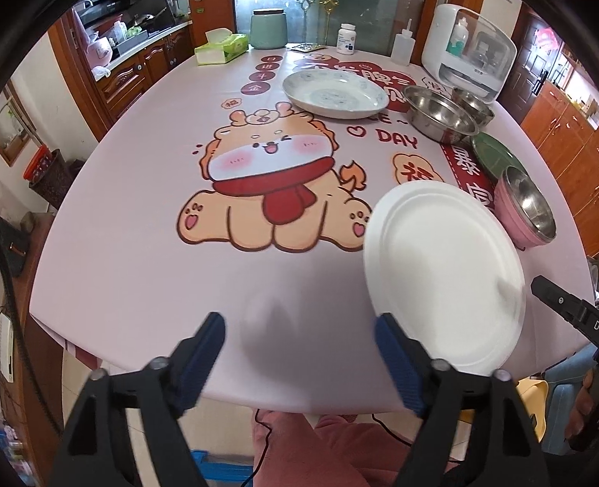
As the crow flies, the surface at x=163, y=331 to the surface at x=229, y=123 is 297 mm.
From the viewpoint of this photo, the surface at x=355, y=187 is 260 mm away.
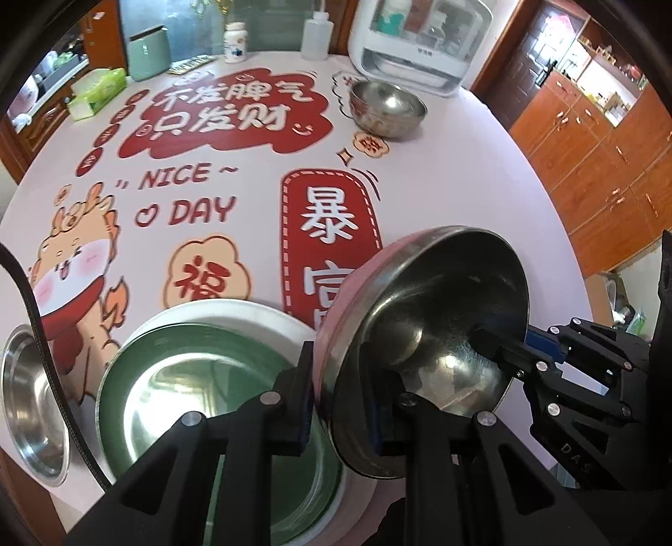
As the crow flies, the white plate seen at x=261, y=311 to the surface at x=518, y=371 is 174 mm.
From the viewpoint of this photo, the green-rimmed plate seen at x=201, y=403 is 156 mm away.
